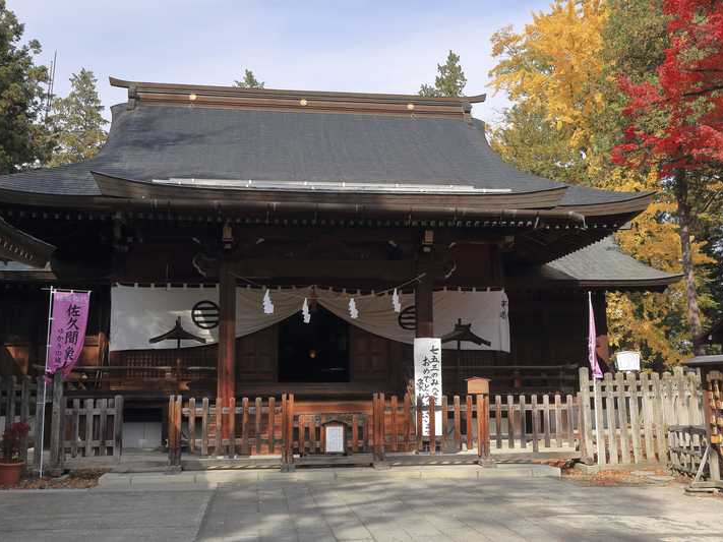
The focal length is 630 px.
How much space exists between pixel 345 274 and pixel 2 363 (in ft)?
24.8

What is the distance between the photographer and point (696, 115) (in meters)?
15.9

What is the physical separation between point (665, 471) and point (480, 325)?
4.60 m

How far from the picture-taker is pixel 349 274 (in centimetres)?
1141

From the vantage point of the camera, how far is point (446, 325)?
1312cm

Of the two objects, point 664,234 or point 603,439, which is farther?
point 664,234

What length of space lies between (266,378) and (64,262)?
4827mm

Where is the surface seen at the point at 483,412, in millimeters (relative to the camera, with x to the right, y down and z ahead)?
(1830, 2121, 9515)

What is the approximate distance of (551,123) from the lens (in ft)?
83.8

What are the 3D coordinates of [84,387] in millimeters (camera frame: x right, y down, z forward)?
(-5121, 2165, 11649)

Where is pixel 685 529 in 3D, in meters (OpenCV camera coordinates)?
(3.12, 2.49, 6.13)

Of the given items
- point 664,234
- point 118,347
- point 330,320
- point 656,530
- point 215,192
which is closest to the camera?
point 656,530

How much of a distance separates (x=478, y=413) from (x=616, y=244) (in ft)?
36.4

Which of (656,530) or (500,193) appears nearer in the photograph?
(656,530)

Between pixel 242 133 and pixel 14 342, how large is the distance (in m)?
7.01

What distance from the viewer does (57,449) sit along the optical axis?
882cm

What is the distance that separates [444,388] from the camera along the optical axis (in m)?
12.9

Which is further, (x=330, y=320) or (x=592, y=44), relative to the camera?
(x=592, y=44)

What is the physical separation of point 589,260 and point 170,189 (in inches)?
418

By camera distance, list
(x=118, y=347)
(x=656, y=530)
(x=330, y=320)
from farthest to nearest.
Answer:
(x=330, y=320), (x=118, y=347), (x=656, y=530)

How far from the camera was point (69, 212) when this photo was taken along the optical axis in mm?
10310

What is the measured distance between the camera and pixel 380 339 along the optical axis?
1322 cm

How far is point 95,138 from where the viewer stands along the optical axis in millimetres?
40824
